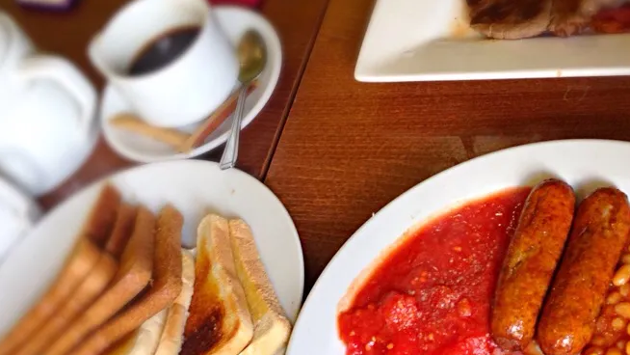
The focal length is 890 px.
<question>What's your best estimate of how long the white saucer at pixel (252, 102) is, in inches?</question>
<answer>5.3</answer>
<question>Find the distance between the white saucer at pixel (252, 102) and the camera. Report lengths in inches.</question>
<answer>23.0</answer>
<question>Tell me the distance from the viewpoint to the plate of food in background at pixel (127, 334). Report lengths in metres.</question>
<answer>0.513</answer>
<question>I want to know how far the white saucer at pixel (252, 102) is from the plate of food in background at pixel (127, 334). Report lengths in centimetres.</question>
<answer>17.6</answer>
